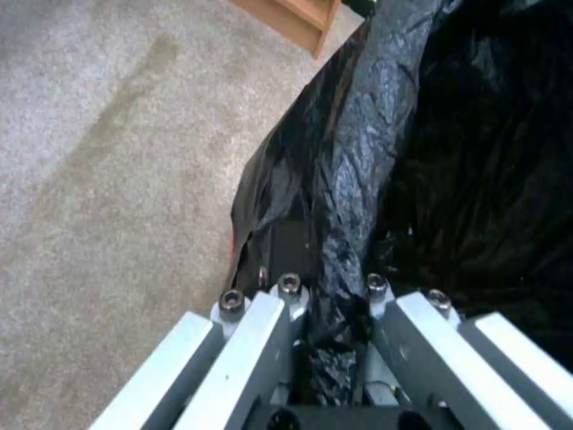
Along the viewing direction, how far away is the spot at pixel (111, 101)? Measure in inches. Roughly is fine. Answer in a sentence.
The spot at pixel (111, 101) is at a depth of 18 inches.
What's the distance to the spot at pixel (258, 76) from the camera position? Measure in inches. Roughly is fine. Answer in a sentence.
The distance from the camera to the spot at pixel (258, 76) comes out to 24 inches.
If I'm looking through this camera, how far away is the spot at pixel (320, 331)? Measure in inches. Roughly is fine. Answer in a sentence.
The camera depth at the spot at pixel (320, 331) is 4 inches.
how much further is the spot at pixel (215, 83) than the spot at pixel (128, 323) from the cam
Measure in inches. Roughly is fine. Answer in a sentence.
Relative to the spot at pixel (128, 323), the spot at pixel (215, 83) is further back by 9 inches.
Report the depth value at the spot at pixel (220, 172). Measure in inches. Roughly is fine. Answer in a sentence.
The spot at pixel (220, 172) lies at roughly 19 inches from the camera.
